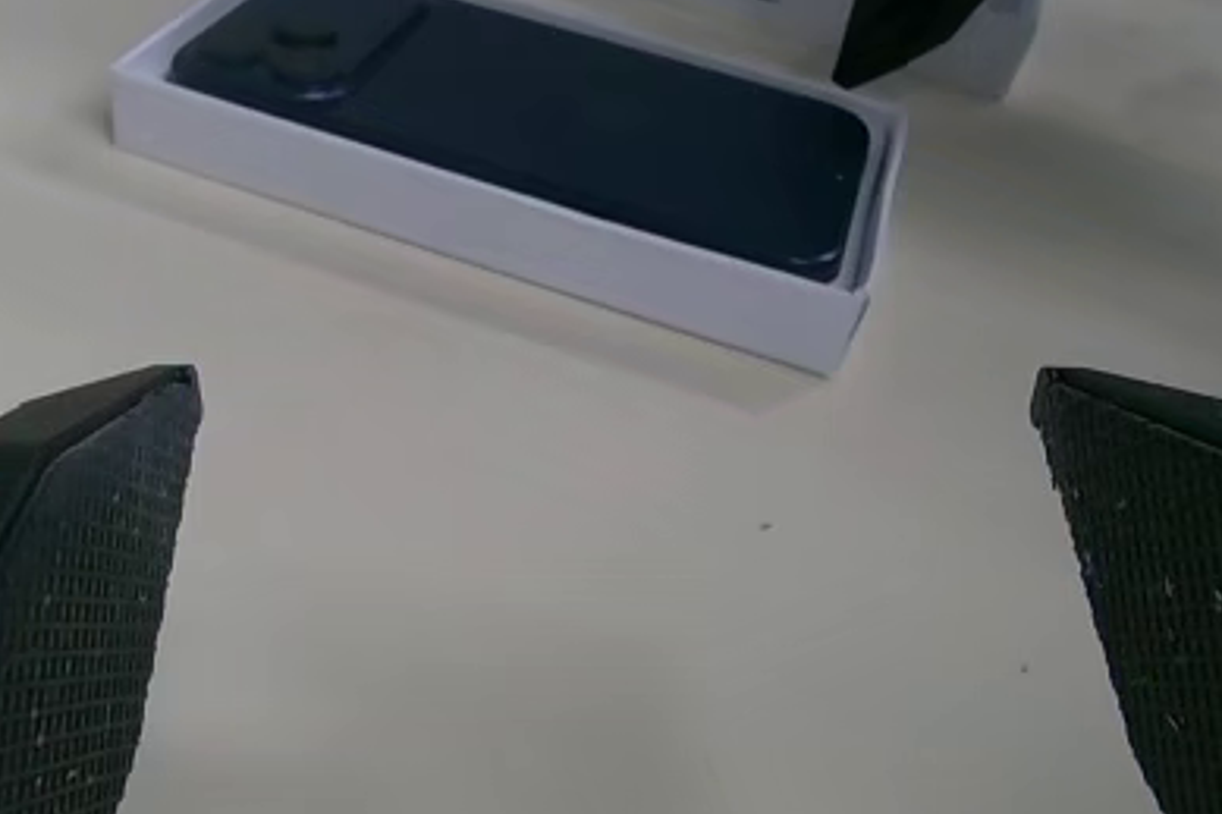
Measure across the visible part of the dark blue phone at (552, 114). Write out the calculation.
Actual size ≈ 15.5 cm
Endpoints: (220, 20), (855, 200)
Size in pixels = √((855 − 220)² + (200 − 20)²) = 660 px
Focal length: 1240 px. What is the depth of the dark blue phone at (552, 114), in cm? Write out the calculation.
Distance = focal length × actual size ÷ size in pixels = 1240 × 15.5 ÷ 660 = 29.1 cm
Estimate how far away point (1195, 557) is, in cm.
8.0
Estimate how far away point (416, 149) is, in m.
0.267
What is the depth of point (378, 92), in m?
0.281
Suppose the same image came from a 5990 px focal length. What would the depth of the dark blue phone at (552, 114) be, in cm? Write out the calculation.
Distance = focal length × actual size ÷ size in pixels = 5990 × 15.5 ÷ 660 = 140.7 cm
